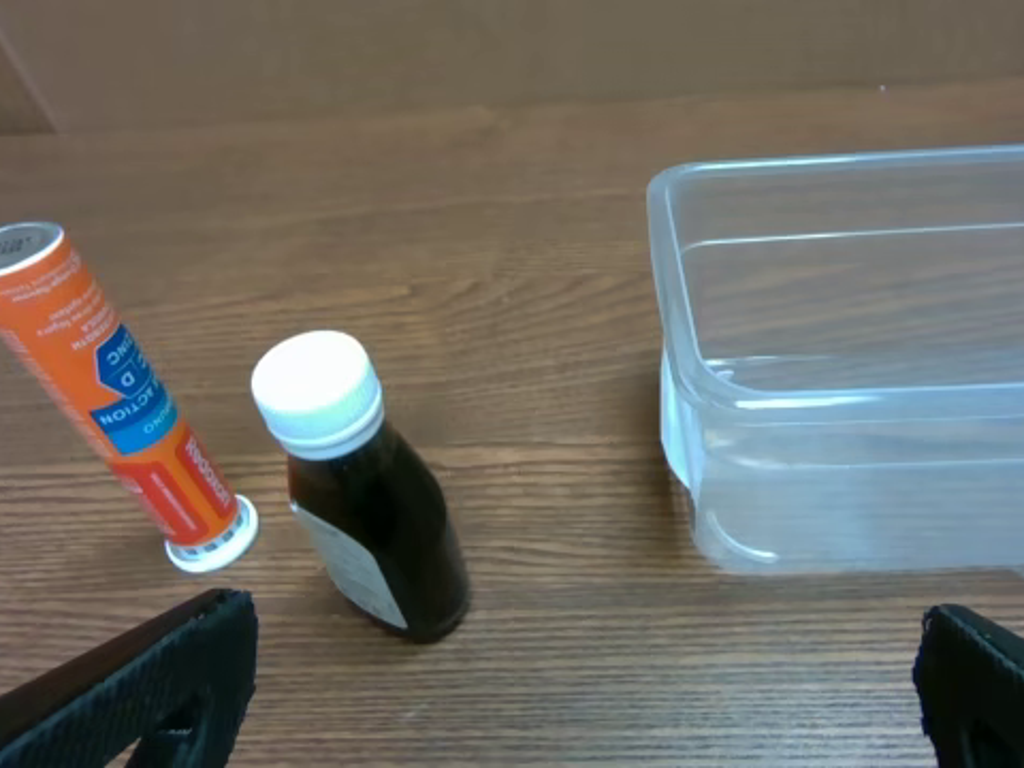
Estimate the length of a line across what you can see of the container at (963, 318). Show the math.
Physical size ~ 15.5 cm
Opposite edges: (955, 149), (974, 567)
Apparent size = sqrt((974 - 955)**2 + (567 - 149)**2) = 418 px
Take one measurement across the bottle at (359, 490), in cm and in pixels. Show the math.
Physical size ~ 3.8 cm
Opposite edges: (302, 522), (419, 458)
Apparent size = sqrt((419 - 302)**2 + (522 - 458)**2) = 133 px
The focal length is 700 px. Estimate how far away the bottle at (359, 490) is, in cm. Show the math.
Distance from the camera = focal length * physical size / apparent size = 700 * 3.8 / 133 = 20.0 cm
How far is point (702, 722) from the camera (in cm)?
21.5
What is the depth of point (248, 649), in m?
0.095
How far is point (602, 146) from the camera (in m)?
0.507
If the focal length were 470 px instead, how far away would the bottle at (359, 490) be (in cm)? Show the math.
Distance from the camera = focal length * physical size / apparent size = 470 * 3.8 / 133 = 13.4 cm
